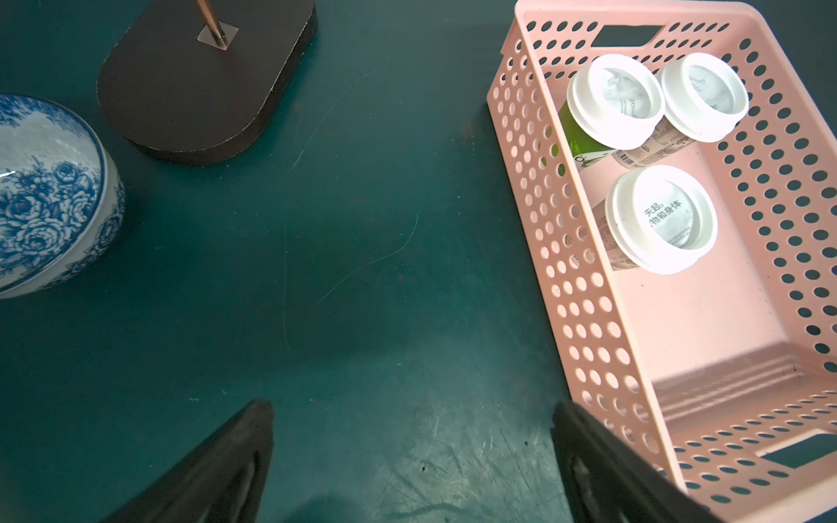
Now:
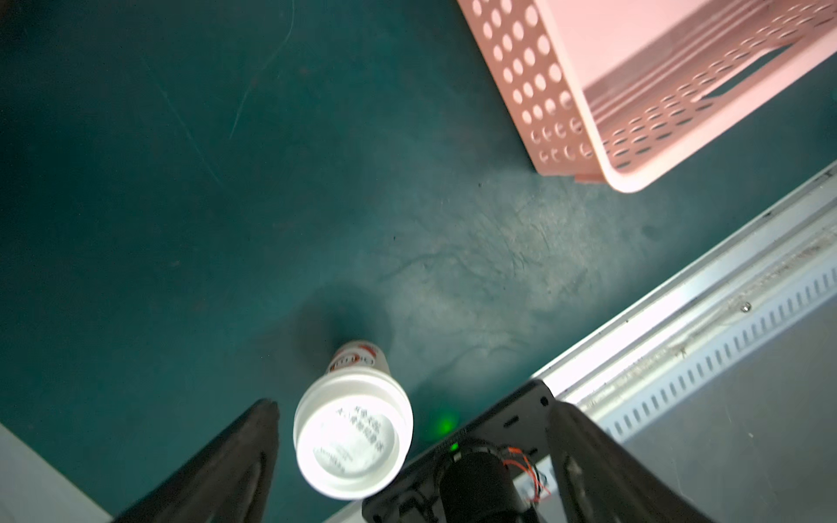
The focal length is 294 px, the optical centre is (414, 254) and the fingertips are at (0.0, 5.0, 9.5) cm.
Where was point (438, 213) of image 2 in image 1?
[477, 457]
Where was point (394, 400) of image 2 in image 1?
out of view
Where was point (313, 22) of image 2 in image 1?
[422, 247]
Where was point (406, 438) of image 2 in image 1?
out of view
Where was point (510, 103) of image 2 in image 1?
[565, 359]
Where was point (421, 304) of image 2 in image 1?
out of view
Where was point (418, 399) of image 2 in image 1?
out of view
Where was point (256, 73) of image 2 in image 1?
[363, 264]
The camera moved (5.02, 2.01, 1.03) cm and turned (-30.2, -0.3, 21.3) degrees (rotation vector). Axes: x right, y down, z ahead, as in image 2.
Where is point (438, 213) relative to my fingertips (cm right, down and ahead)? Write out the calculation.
Same point in image 1: (477, 457)
Lens distortion: small
Corrected for the turn = (477, 457) rotated by (30.2, 0.3, -21.3) degrees = (501, 250)
Disparity in x = 501 - 438 = 63 px
Pixels from centre = 501 - 414 = 87 px
Depth = (focal length · move right - pixels from centre · move ahead) / disparity = (294 · 5.02 - 87 · 1.03) / 63 = (1475.88 - 89.61) / 63 = 1386.27 / 63 = 22.0 cm
Right of the camera ≈ 1.8 cm
Down from the camera ≈ -2.9 cm
From the fingertips = (right, down, depth) - fingertips = (1.8, -2.9, 22.0) - (0.0, 5.0, 9.5) = (1.8, -7.9, 12.5) cm
Between the fingers? no
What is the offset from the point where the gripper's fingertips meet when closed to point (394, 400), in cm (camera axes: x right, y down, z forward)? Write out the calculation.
Same point in image 1: out of view, so can't triangulate
Estimated depth ≈ 16.9 cm
Right of the camera ≈ -1.2 cm
Down from the camera ≈ 7.9 cm
From the fingertips = (right, down, depth) - fingertips = (-1.2, 7.9, 16.9) - (0.0, 5.0, 9.5) = (-1.2, 2.9, 7.4) cm
Between the fingers? no
